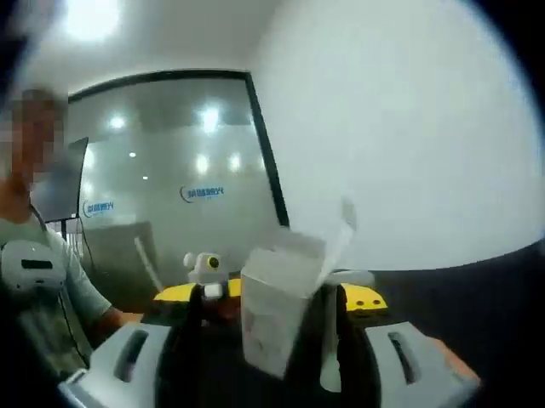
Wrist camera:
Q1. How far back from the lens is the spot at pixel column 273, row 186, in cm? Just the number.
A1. 109.3

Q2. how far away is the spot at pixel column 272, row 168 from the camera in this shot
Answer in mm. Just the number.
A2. 1105

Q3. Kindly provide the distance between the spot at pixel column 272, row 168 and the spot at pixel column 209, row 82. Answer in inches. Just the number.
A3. 34.5

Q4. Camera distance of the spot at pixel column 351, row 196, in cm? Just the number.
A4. 63.3

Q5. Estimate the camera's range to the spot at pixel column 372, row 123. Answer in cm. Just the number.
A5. 49.4

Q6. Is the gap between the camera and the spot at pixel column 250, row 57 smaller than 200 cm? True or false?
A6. True.

